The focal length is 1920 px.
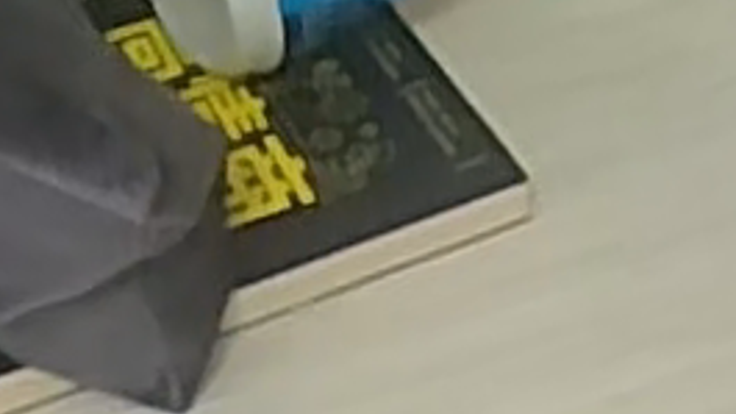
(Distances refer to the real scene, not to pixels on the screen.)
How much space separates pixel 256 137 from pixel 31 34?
0.083 meters

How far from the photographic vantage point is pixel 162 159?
44.6cm

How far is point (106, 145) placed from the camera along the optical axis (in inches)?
17.35

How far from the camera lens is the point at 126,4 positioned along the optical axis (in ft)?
1.877

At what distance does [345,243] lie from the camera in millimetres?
519

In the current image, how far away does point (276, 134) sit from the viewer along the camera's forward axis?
0.545 meters

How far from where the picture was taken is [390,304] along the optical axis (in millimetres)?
531

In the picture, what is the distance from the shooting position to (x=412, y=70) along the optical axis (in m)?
0.562

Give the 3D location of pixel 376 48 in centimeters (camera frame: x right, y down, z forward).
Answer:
(0.2, -4.7, 57.1)

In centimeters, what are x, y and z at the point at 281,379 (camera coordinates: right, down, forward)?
(-2.3, 4.6, 51.4)

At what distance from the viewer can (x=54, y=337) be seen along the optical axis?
483 millimetres

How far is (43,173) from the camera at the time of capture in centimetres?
44.3

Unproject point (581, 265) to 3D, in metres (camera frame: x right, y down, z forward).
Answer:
(0.059, 0.016, 0.532)

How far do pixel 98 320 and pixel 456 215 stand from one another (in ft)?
0.344
